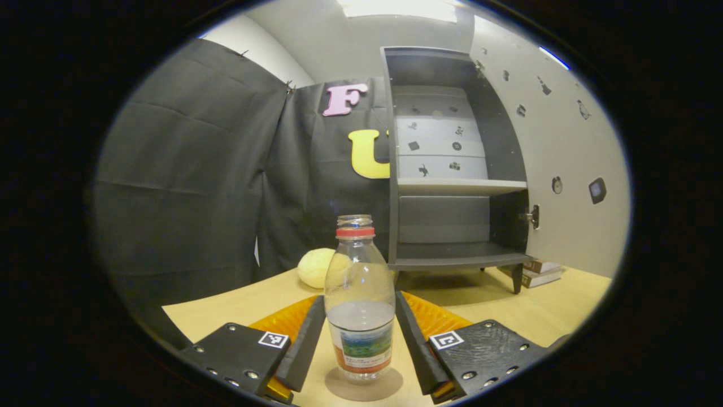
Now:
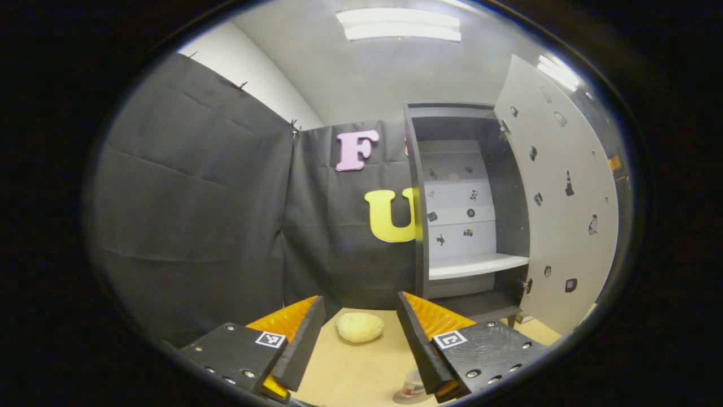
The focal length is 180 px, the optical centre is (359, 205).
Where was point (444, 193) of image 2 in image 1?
[427, 126]
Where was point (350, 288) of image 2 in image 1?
[328, 232]
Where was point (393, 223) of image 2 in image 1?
[376, 159]
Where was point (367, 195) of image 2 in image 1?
[351, 134]
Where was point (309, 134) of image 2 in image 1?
[302, 91]
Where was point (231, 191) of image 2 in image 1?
[220, 131]
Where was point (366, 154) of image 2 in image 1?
[353, 101]
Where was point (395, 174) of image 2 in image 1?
[380, 117]
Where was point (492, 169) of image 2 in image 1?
[477, 109]
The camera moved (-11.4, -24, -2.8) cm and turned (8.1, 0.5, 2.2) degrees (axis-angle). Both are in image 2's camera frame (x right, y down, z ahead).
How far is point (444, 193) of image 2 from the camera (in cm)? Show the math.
Match in image 1: (427, 126)
Lens distortion: too large to triangulate
Estimated depth ≈ 76.8 cm
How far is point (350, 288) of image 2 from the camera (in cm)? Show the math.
Match in image 1: (328, 232)
Lens distortion: too large to triangulate
Estimated depth ≈ 93.1 cm
